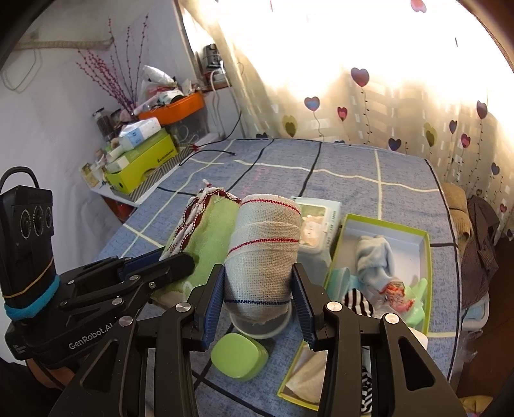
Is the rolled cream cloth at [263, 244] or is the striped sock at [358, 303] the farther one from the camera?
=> It would be the striped sock.
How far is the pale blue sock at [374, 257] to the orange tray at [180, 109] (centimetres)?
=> It's about 76.5 cm.
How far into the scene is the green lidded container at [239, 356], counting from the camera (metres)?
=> 0.167 m, roughly.
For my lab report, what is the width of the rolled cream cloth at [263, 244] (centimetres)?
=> I'd estimate 4.0 cm.
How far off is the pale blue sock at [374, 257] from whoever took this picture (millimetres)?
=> Depth: 214 mm.
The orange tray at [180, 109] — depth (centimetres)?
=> I'd say 63.4 cm.
